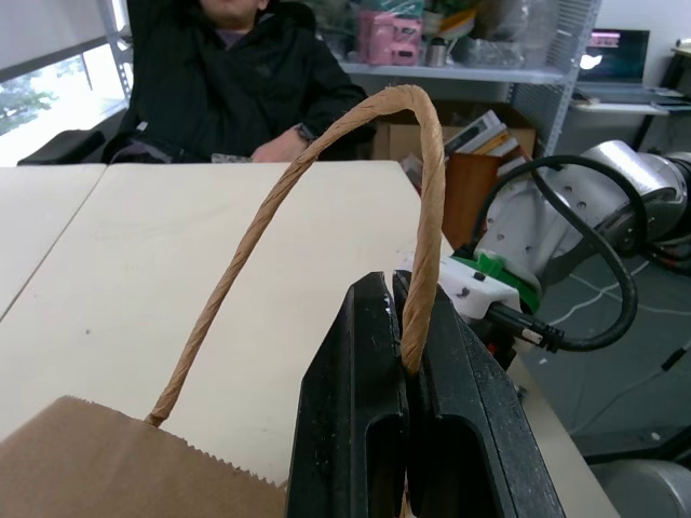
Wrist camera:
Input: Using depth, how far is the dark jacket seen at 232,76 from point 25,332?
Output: Roughly 721 millimeters.
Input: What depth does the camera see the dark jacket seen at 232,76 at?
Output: I'd estimate 886 millimeters.
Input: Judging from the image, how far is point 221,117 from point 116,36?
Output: approx 672 millimeters
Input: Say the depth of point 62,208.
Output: I'd estimate 479 millimeters.
